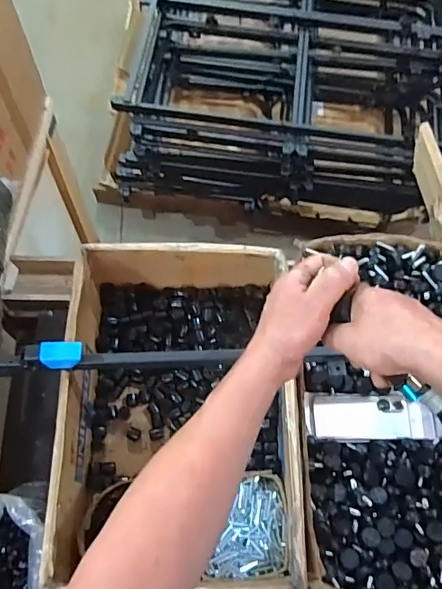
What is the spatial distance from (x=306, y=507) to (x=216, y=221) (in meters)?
1.37

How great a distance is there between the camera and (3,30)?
0.95m

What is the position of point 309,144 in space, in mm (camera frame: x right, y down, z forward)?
(257, -426, 1433)

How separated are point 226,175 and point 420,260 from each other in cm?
97.5

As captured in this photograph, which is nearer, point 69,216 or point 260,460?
point 260,460

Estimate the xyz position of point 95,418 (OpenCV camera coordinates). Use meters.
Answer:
(-0.222, 0.223, 0.823)

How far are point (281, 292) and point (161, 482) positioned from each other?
218 millimetres

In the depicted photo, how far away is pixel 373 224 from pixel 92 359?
1340 millimetres

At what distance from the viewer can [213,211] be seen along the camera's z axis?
185.1cm

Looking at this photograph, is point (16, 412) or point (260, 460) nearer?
point (260, 460)

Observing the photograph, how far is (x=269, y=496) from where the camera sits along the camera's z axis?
2.340 feet

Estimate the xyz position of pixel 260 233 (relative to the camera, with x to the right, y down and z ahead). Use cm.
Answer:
(15.4, -22.5, 187.0)

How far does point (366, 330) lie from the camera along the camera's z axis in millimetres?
430

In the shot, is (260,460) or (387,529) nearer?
(387,529)

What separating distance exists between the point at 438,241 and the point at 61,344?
684 mm

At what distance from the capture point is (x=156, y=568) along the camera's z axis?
0.35 m

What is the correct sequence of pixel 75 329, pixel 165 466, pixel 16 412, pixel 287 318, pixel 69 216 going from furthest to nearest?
pixel 69 216 > pixel 16 412 > pixel 75 329 > pixel 287 318 > pixel 165 466

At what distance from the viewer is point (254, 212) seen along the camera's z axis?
5.843 feet

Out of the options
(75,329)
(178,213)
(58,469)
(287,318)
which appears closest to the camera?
(287,318)

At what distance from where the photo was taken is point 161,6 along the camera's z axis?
165.2cm

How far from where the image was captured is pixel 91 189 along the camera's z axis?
179.3 centimetres

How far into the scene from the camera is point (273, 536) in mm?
681

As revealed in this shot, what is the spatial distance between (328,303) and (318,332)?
3.0 centimetres
